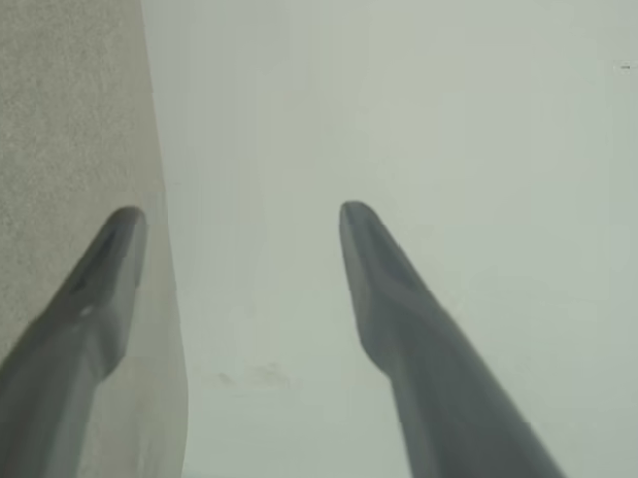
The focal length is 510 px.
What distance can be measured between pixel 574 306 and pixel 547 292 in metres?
0.054

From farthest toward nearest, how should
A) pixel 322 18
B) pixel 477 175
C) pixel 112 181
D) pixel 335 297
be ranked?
pixel 335 297 > pixel 477 175 > pixel 322 18 > pixel 112 181

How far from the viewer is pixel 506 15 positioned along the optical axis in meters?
0.541

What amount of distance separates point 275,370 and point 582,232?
1.789 feet

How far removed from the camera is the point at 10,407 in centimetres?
6.3

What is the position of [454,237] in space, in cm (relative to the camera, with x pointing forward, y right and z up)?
(73.5, 18.7, 0.4)

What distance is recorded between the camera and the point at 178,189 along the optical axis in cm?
68.7

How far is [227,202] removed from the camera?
2.316 feet

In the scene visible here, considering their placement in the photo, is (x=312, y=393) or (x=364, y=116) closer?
(x=364, y=116)

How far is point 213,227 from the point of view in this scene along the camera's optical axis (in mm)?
734

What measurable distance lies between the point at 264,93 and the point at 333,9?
0.420 feet

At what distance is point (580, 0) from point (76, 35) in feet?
1.726

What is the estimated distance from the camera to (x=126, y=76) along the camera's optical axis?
288mm

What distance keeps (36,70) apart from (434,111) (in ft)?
1.664

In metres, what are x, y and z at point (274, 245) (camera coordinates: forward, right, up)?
(0.755, -0.067, -0.009)

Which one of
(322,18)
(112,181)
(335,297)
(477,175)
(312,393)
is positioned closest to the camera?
(112,181)

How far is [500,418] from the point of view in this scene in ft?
0.218

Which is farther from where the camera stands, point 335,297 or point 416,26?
point 335,297

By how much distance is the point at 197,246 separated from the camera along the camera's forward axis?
759mm

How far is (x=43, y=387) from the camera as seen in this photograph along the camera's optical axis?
66mm

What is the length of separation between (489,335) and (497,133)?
1.194ft

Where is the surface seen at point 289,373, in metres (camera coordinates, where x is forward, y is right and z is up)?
(0.941, -0.057, -0.241)

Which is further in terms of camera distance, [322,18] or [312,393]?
[312,393]
